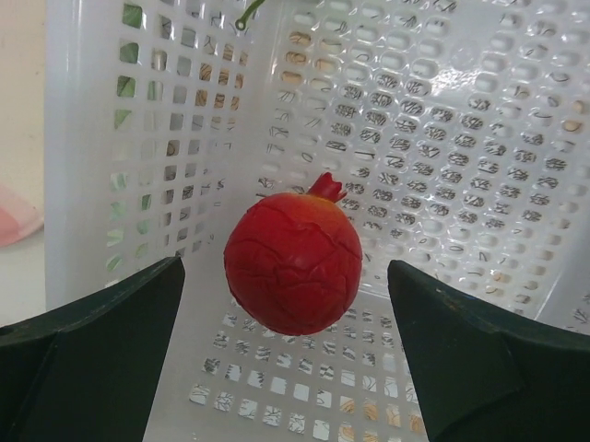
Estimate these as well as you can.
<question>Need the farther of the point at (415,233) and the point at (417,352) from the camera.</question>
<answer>the point at (415,233)</answer>
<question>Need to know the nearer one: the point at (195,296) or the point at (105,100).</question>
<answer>the point at (105,100)</answer>
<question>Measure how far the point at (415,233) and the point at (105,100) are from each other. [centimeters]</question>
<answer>16.3 cm</answer>
